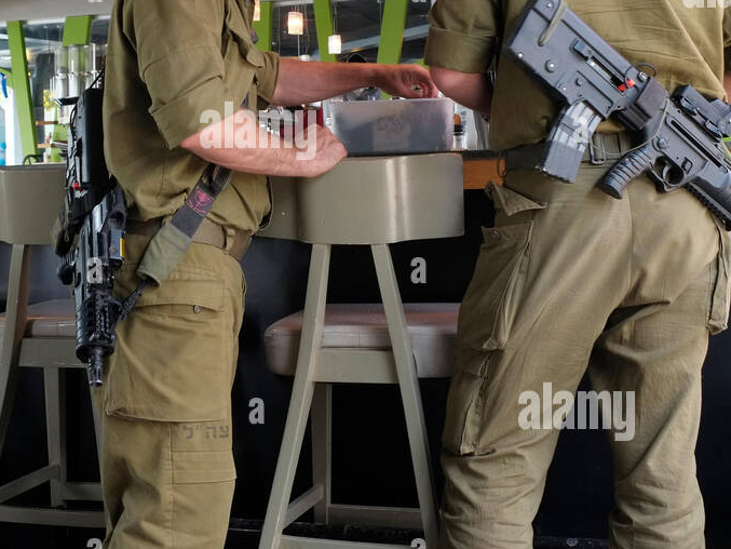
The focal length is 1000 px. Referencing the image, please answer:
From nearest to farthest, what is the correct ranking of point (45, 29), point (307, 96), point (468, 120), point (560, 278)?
1. point (560, 278)
2. point (307, 96)
3. point (468, 120)
4. point (45, 29)

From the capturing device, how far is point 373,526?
7.79 feet

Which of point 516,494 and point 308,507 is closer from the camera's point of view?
point 516,494

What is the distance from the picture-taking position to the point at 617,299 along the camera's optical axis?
1.77m

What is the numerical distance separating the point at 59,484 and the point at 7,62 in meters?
12.8

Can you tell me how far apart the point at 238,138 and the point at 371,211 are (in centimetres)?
34

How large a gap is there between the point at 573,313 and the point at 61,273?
3.04 ft

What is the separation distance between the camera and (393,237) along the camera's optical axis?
1.92m

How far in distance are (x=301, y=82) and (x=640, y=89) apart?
2.42ft

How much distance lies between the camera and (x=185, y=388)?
1.72 metres

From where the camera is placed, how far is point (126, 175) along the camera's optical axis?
1.74 m

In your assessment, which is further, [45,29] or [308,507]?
[45,29]

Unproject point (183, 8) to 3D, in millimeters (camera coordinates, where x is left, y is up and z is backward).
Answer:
(308, 450, -1638)

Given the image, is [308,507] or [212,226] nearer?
[212,226]

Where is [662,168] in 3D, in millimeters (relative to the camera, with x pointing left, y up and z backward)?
(-503, 184, -1758)

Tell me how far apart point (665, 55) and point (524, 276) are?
17.9 inches

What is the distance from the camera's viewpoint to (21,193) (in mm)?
2333

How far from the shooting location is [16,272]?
2.37m

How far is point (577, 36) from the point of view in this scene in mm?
1702

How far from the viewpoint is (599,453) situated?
2.50 metres

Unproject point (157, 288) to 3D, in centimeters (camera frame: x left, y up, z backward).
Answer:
(36, -2, -173)

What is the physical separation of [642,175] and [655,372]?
13.8 inches

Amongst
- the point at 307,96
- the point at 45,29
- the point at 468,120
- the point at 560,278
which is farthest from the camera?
the point at 45,29
